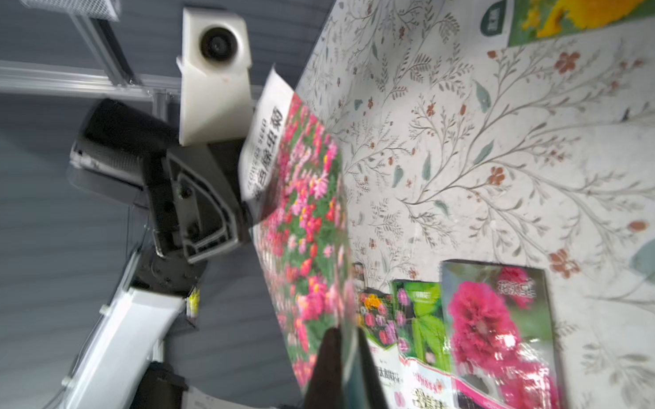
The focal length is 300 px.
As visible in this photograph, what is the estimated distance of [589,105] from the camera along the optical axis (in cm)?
16.9

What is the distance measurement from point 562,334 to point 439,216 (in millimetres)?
139

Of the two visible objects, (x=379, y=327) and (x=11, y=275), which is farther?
(x=11, y=275)

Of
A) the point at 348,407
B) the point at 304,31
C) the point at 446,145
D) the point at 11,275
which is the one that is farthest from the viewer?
the point at 11,275

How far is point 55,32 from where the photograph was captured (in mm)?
620

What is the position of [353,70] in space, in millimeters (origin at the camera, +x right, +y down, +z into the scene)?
(46, -216, 489)

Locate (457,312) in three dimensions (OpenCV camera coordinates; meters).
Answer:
(0.131, 0.099, 0.297)

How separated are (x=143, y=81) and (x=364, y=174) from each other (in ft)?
2.292

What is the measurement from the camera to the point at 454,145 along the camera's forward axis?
283 millimetres

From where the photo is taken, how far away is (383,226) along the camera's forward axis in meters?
0.429

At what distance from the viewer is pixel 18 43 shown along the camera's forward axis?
0.645 meters

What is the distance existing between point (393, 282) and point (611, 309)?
0.255 m

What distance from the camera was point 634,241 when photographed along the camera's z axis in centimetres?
15.8

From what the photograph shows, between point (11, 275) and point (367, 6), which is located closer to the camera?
point (367, 6)

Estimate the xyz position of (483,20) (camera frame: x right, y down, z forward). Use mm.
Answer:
(136, -149, 235)

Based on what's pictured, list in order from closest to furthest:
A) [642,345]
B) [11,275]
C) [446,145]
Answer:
1. [642,345]
2. [446,145]
3. [11,275]

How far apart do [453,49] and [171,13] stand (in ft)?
1.948

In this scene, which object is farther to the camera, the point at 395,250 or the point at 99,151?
the point at 395,250

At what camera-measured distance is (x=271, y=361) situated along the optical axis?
88.8 cm

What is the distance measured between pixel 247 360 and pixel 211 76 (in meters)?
0.841

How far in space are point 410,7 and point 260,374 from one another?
895mm

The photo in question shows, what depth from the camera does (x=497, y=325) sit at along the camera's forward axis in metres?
0.252

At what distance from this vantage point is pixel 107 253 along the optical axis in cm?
77.8
